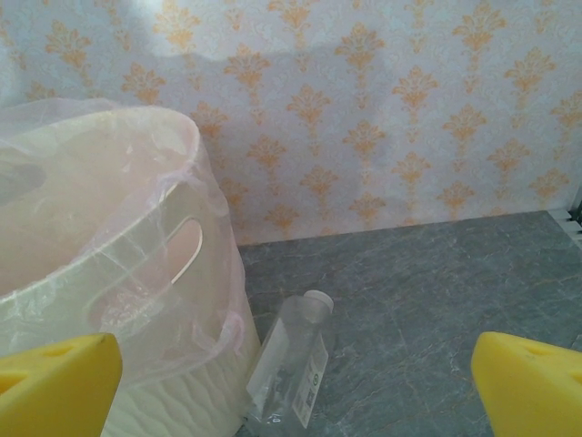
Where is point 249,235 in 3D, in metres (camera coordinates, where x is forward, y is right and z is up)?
(0.618, -0.078, -0.034)

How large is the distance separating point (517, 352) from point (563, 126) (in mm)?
556

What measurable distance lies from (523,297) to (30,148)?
1.913 ft

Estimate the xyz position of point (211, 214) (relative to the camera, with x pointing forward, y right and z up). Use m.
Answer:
(0.255, -0.060, 0.001)

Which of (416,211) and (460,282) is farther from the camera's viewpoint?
(416,211)

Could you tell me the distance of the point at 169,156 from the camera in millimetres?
352

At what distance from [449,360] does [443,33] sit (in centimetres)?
38.8

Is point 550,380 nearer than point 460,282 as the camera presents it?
Yes

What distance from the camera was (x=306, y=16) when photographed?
0.42 metres

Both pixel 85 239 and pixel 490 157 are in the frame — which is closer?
pixel 85 239

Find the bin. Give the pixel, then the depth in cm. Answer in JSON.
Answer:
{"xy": [110, 301], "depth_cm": 19.5}

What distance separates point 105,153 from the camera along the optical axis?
36.3 cm

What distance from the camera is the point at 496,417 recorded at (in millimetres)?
84

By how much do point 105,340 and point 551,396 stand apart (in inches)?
3.85

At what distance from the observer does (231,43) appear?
437 mm

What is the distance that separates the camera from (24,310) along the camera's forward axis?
17.0 centimetres

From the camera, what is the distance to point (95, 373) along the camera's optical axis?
0.273ft

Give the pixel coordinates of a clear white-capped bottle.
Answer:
(291,365)

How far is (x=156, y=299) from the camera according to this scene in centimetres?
21.4
